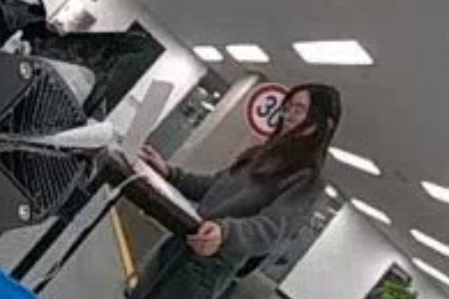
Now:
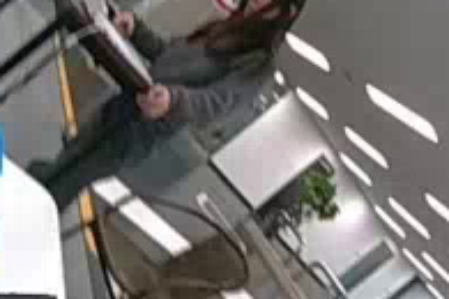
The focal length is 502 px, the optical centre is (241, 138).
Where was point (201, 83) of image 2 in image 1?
[252, 211]
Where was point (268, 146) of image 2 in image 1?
[334, 263]
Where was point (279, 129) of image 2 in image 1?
[343, 244]
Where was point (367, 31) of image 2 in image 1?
[408, 127]
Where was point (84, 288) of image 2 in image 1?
out of view
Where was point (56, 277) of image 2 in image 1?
out of view
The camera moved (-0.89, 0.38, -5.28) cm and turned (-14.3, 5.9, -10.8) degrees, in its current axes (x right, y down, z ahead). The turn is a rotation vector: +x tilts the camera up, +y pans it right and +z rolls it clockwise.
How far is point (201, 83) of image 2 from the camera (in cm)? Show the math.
Match in image 1: (252, 211)
Lens distortion: small
Without the rotation = (252, 211) rotated by (14.3, -5.9, 10.8) degrees = (198, 82)
Disparity in x = 198 − 201 = -3 px, too small to triangulate
Estimated depth ≈ 170.7 cm
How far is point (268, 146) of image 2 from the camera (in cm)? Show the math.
Match in image 1: (334, 263)
Lens distortion: small
Without the rotation = (334, 263) rotated by (14.3, -5.9, 10.8) degrees = (267, 145)
Disparity in x = 267 − 268 = -1 px, too small to triangulate
Estimated depth ≈ 803.9 cm
